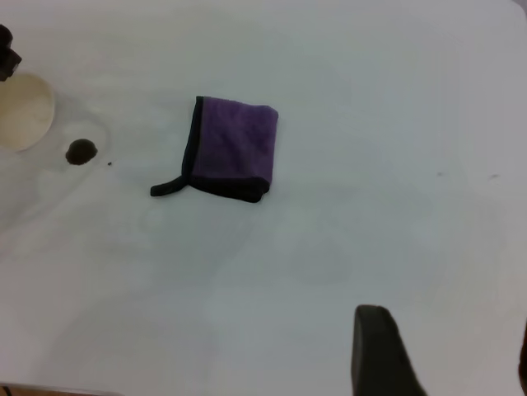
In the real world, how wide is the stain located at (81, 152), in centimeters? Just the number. 3.3
